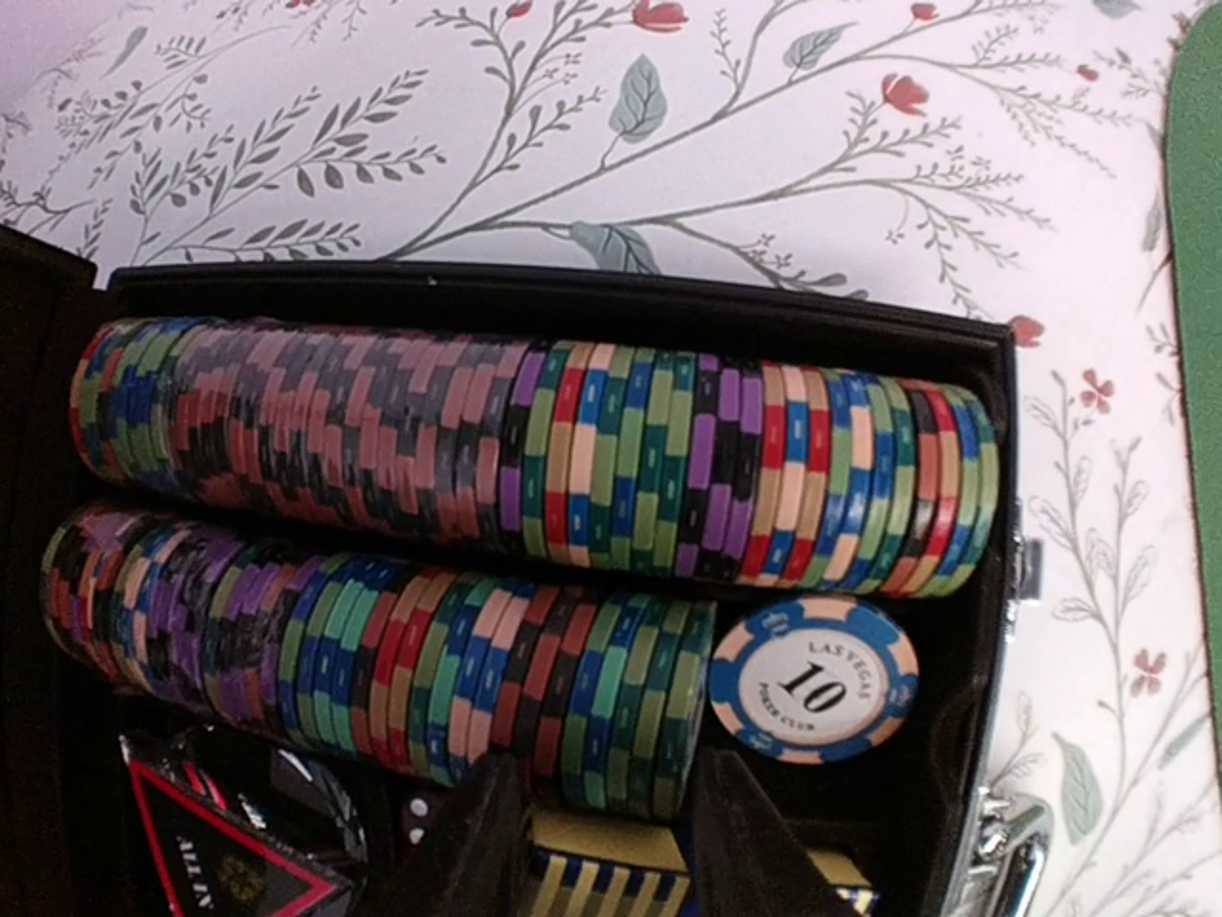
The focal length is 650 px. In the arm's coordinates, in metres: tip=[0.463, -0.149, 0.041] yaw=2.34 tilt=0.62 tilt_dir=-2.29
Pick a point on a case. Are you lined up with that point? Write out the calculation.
Case: pixel (944, 849)
Spot straight below the gripper: (607, 778)
Offset right in the picture ≈ 0.060 m
Offset up in the picture ≈ -0.020 m
Picture right, in the arm's axes = (cos(yaw), sin(yaw)) = (cos(2.34), sin(2.34)) = (-0.696, 0.718)
Picture up, in the arm's axes = (-sin(yaw), cos(yaw)) = (-0.718, -0.696)
Move = offset right · picture right + offset up · picture up = 0.060 · (-0.696, 0.718) + (-0.020) · (-0.718, -0.696) = (-0.027, 0.057) m
Goal = tip + move = (0.463, -0.149) + (-0.027, 0.057) = (0.436, -0.092) m
Distance to move = √((-0.027)² + 0.057²) = 0.063 m
Lined up (within 0.02 m)? 0.063 ≥ 0.02, so no
